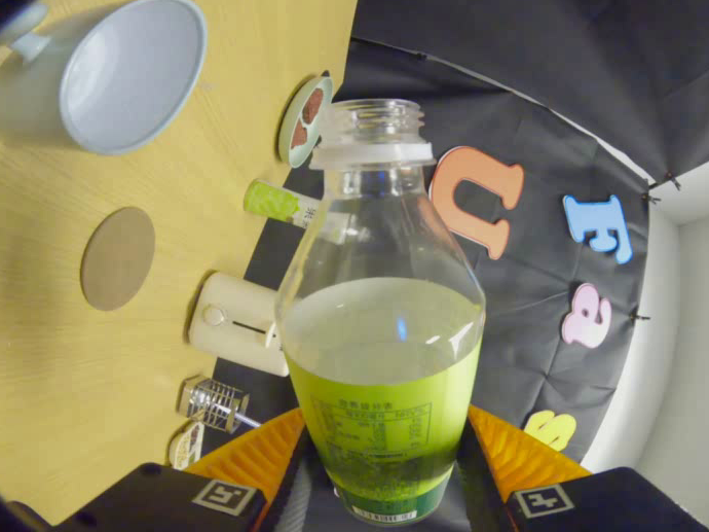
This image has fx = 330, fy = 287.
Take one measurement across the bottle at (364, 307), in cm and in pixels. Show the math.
Actual size ~ 5.7 cm
Edges: (278, 292), (482, 329)
Size in the image = sqrt((482 - 278)**2 + (329 - 292)**2) = 207 px
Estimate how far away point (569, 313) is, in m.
0.96
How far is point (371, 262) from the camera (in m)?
0.08
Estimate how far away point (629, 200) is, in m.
1.09
